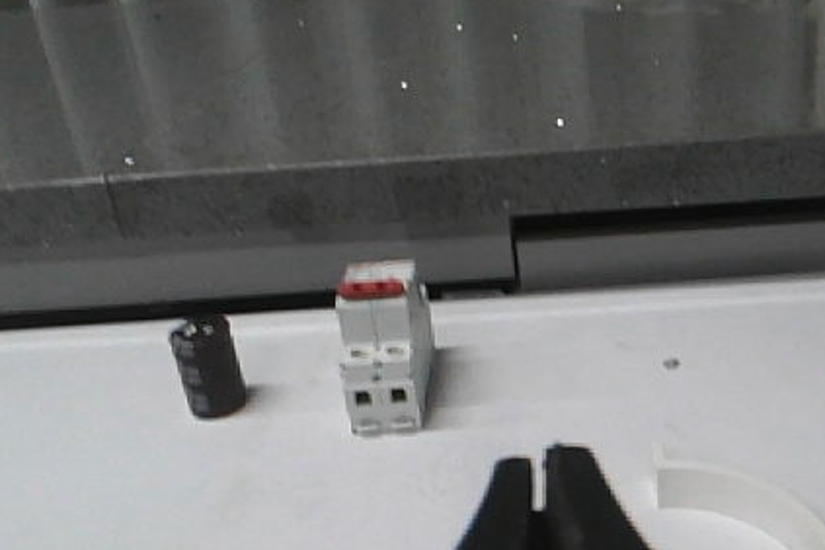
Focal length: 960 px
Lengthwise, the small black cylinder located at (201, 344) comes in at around 5.2cm.
